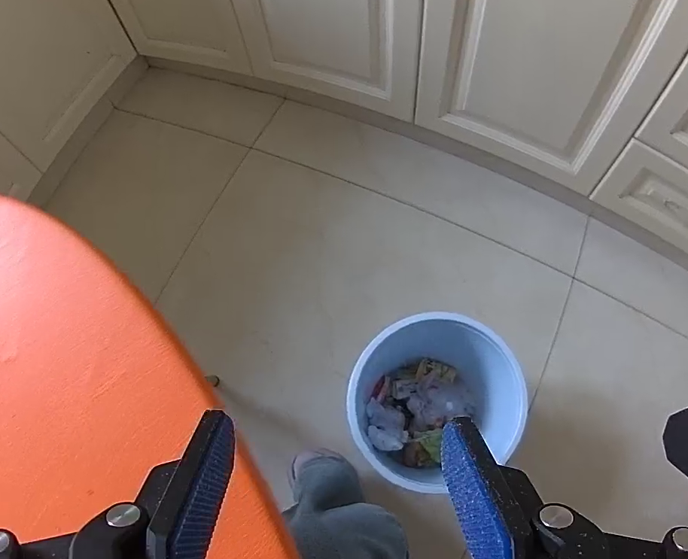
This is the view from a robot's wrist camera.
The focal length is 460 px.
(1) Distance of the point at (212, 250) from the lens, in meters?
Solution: 0.954
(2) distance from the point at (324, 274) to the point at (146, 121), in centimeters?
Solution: 65.7
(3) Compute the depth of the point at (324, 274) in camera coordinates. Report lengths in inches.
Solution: 36.2
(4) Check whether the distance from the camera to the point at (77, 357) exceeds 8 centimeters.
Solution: yes
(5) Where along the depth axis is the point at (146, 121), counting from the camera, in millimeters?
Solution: 1104
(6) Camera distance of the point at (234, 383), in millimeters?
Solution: 848
